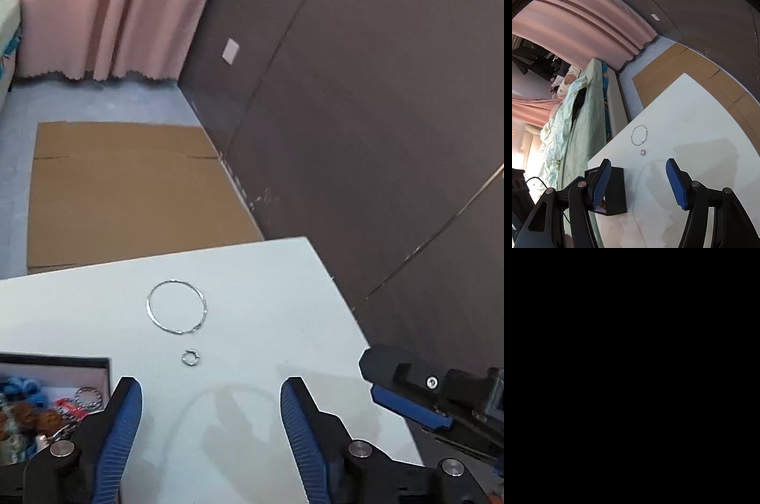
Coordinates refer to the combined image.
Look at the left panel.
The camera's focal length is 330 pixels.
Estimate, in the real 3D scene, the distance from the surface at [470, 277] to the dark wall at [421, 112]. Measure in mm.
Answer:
331 millimetres
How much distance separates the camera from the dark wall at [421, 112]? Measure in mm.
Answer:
572 millimetres
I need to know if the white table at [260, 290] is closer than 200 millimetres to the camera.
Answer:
nope
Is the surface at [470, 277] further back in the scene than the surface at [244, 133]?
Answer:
nope
